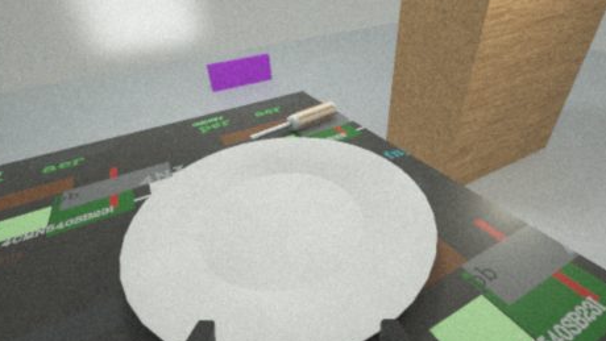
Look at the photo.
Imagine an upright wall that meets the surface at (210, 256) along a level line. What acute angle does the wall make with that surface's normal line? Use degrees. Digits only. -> 1
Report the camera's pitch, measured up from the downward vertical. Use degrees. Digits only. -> 56
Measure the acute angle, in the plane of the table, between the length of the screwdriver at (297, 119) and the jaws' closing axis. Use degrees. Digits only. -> 36
